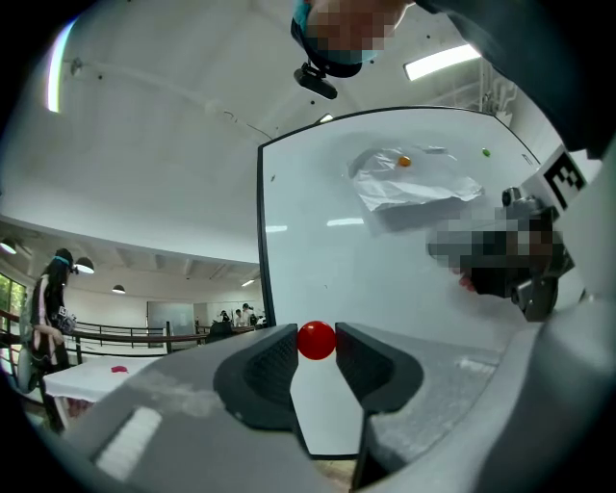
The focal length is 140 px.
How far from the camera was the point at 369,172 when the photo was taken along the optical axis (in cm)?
28.6

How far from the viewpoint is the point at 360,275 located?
240 mm

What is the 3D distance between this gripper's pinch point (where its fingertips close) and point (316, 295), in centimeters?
14.2

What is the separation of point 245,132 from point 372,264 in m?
2.538

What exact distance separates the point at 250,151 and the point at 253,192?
84.5cm

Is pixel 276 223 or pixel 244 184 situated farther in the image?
pixel 244 184

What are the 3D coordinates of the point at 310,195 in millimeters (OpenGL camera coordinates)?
(-1, 117, -315)

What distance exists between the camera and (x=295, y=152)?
37.8cm

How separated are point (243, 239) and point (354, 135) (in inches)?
115.02

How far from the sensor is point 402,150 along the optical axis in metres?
0.291

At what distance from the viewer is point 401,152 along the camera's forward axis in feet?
0.954

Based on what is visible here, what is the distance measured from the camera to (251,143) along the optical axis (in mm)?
1909

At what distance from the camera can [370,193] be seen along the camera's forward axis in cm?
25.7

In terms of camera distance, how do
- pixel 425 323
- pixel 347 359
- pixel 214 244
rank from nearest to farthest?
pixel 347 359, pixel 425 323, pixel 214 244

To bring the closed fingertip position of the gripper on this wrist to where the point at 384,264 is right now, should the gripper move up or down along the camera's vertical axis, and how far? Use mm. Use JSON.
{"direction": "up", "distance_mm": 25}

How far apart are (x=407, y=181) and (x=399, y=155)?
9.2 centimetres

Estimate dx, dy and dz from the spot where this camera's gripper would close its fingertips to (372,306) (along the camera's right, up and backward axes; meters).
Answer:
(0.095, -0.044, -0.110)

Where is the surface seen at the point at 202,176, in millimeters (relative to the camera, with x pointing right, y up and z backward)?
(-1855, 1226, -2002)

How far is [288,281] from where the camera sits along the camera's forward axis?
10.52 inches

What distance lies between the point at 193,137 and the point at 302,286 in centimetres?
268.7

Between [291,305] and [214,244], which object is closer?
[291,305]

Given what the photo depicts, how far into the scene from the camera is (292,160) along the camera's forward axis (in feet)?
1.215

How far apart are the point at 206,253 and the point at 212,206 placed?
0.906 m

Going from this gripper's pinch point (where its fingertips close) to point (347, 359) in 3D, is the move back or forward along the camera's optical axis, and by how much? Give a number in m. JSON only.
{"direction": "back", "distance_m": 0.029}

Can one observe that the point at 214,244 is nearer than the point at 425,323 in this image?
No

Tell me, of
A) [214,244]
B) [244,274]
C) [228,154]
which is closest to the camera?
[228,154]

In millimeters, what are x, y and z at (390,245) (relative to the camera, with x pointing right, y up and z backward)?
(143, 5, -242)
